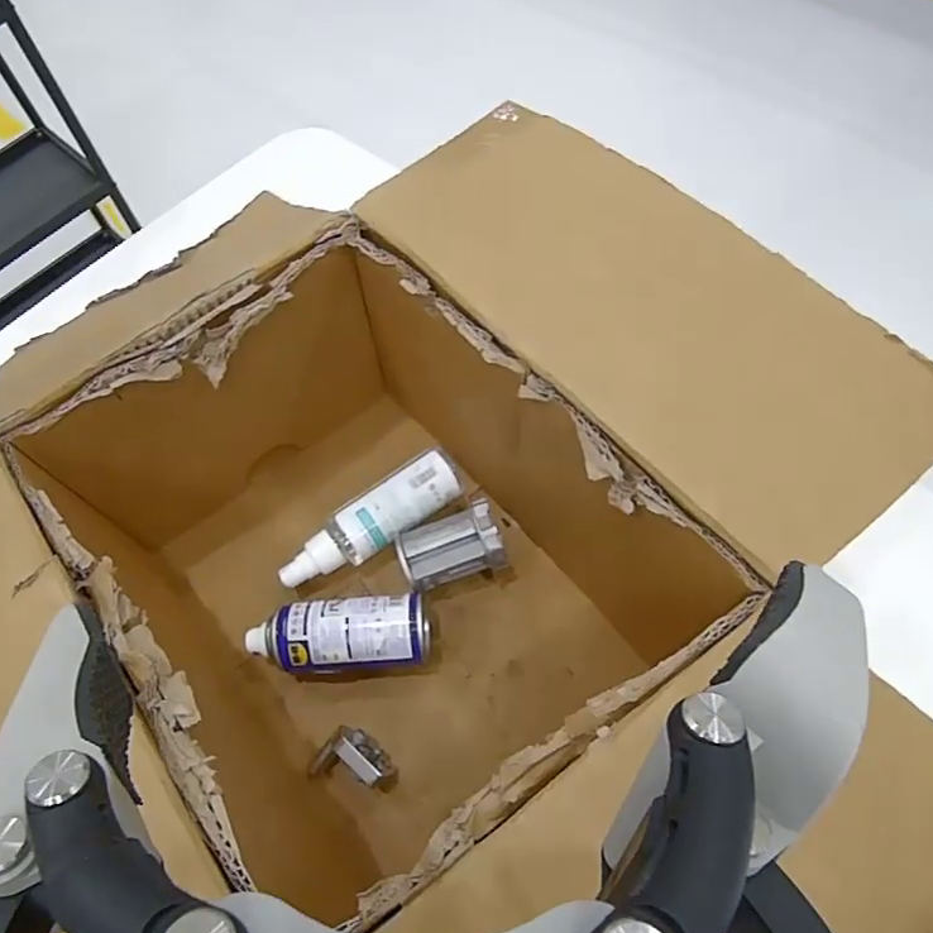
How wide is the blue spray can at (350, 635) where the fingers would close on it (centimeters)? 4.6 centimetres
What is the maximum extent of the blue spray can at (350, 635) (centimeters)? 11.8 centimetres
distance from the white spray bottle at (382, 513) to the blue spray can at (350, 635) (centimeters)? 8.4 centimetres
